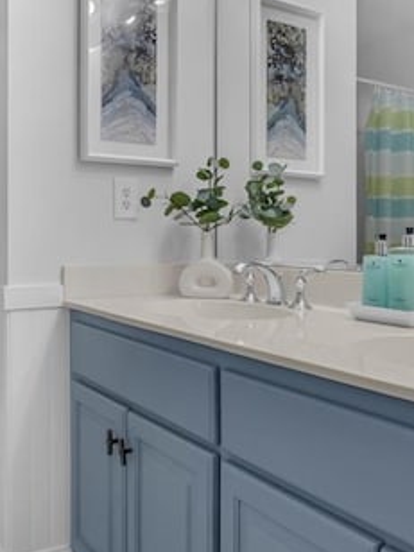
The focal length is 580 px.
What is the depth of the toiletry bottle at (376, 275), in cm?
132.6
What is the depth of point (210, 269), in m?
1.818
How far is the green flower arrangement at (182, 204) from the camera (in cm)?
184.8
